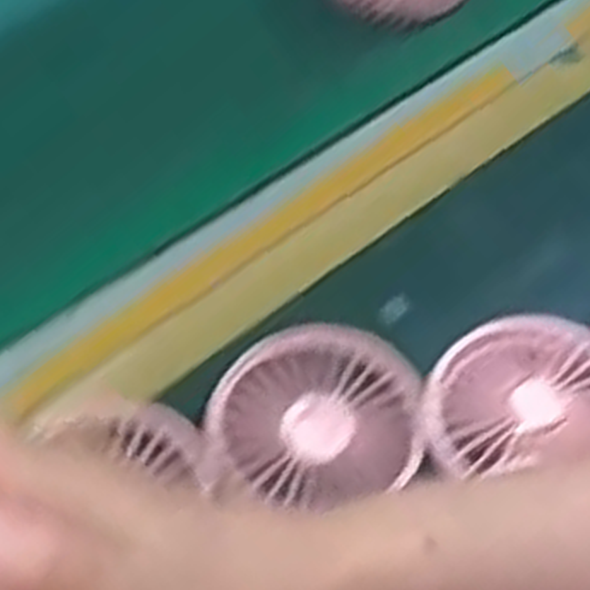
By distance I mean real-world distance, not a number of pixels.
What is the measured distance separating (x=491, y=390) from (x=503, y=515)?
0.165 meters

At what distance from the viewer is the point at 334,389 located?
53.0 cm

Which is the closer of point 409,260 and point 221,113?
point 409,260

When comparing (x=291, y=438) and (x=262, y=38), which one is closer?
(x=291, y=438)

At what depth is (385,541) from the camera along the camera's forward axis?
346 mm

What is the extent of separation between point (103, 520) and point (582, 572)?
0.144 metres

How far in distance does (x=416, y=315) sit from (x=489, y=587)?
0.251m

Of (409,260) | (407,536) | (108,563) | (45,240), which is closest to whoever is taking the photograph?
(108,563)

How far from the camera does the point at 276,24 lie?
31.98 inches

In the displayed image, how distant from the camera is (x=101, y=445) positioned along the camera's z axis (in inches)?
20.18

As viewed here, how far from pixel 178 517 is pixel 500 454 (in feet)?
0.651

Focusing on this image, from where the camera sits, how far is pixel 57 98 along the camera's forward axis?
76.8 cm

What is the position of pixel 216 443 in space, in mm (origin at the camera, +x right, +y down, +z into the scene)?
(-32, 62, 514)

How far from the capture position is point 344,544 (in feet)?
1.125

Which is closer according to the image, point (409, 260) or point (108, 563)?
point (108, 563)

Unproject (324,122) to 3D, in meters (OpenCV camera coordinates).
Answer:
(0.020, -0.116, 0.847)

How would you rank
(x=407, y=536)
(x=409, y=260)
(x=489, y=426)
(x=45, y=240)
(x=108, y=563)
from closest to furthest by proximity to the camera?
(x=108, y=563)
(x=407, y=536)
(x=489, y=426)
(x=409, y=260)
(x=45, y=240)

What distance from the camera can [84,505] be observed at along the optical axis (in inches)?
13.06

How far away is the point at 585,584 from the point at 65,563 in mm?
158

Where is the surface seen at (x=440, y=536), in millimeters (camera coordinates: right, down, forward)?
(42, 69, 351)

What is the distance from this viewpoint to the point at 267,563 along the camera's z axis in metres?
0.334

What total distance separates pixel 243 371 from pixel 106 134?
298 mm

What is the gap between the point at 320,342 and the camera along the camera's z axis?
1.765 feet
